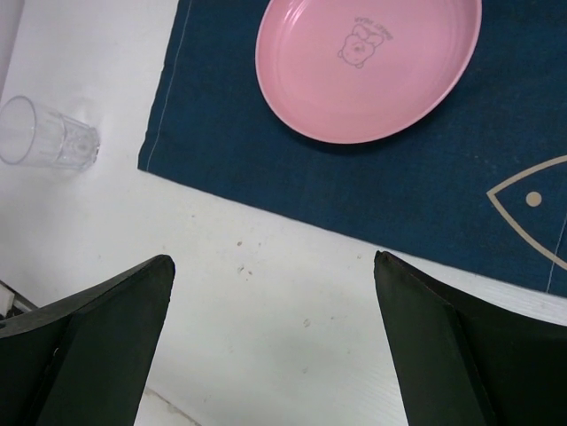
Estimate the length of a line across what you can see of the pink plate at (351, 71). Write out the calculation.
True size ≈ 18.6 cm
Opposite edges: (257, 71), (462, 71)
Apparent size = 462 − 257 = 205 px
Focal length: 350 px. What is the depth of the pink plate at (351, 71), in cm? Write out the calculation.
Depth = focal length × true size / apparent size = 350 × 18.6 / 205 = 31.8 cm
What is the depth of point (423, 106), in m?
0.290
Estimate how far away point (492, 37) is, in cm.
28.7
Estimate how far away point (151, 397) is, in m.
0.413
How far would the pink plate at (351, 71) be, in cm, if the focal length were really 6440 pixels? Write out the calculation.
Depth = focal length × true size / apparent size = 6440 × 18.6 / 205 = 584.3 cm
